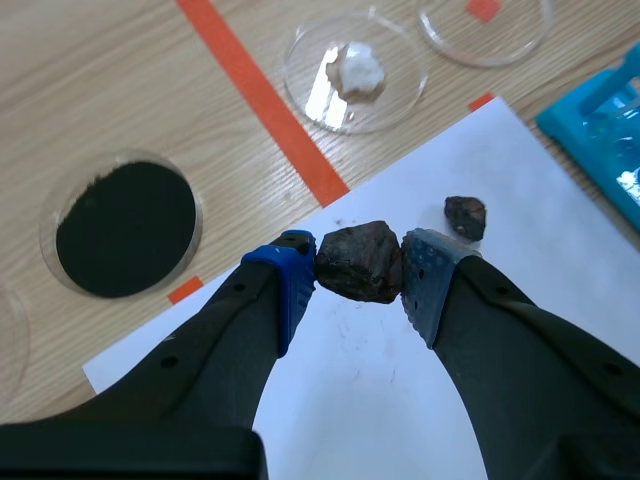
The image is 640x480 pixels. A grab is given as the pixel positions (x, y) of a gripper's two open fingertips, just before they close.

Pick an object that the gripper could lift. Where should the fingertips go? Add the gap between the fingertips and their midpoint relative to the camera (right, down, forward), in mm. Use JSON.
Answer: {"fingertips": [[320, 73], [397, 74]], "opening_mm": 50, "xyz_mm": [23, -112, 253]}

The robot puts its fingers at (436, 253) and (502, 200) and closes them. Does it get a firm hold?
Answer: Yes

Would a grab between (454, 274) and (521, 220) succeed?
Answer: No

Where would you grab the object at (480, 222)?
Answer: [[429, 190], [493, 255]]

